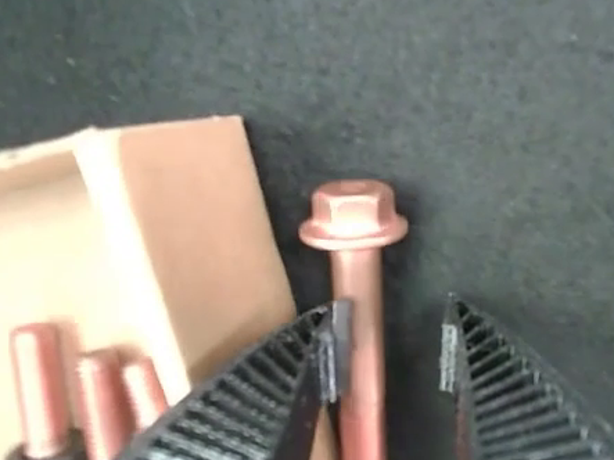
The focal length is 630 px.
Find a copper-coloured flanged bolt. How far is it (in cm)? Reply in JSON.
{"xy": [354, 222], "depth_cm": 12.7}
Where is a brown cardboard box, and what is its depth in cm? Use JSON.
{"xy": [128, 236], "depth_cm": 10.7}
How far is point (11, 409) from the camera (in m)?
0.197
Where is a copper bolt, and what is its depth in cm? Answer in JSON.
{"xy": [39, 378], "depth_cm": 17.8}
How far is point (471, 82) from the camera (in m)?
0.133
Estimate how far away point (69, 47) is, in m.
0.155
